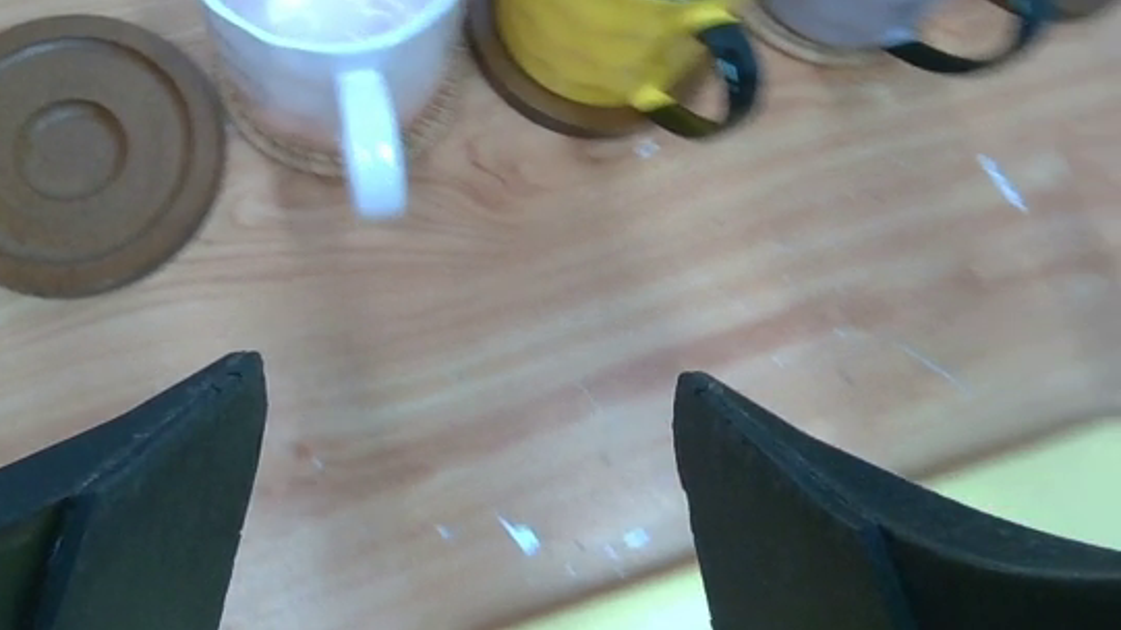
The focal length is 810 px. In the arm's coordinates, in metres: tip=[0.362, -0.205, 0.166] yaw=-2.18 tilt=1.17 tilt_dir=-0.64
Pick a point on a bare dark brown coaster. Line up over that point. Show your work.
Bare dark brown coaster: pixel (71, 152)
Where the gripper would land: (435, 451)
Gap right in the image ≈ -0.140 m
Gap up in the image ≈ 0.103 m
Image right, in the arm's axes = (cos(yaw), sin(yaw)) = (cos(-2.18), sin(-2.18)) = (-0.572, -0.820)
Image up, in the arm's axes = (-sin(yaw), cos(yaw)) = (0.820, -0.572)
Move = gap right * image right + gap up * image up = -0.140 * (-0.572, -0.820) + 0.103 * (0.820, -0.572) = (0.165, 0.056) m
New position = tip + move = (0.362, -0.205) + (0.165, 0.056) = (0.527, -0.149) m
Distance to move = sqrt(0.165^2 + 0.056^2) = 0.174 m
Already lined up (within 0.02 m)? 0.174 >= 0.02, so no
